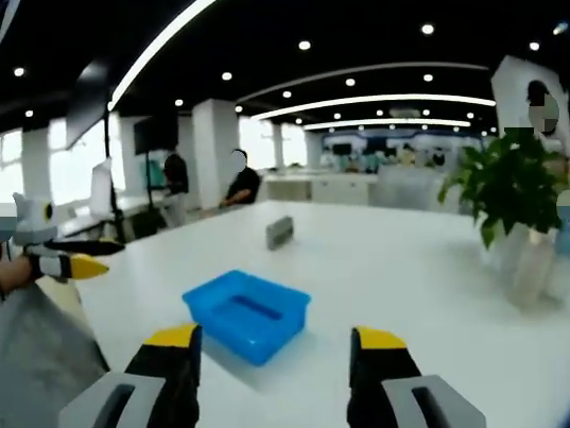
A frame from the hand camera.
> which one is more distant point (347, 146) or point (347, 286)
point (347, 146)
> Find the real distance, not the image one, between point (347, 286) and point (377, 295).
around 6.5 centimeters
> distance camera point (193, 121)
around 390.4 centimeters
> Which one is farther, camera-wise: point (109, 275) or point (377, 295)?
point (109, 275)
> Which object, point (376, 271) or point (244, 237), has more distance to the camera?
point (244, 237)
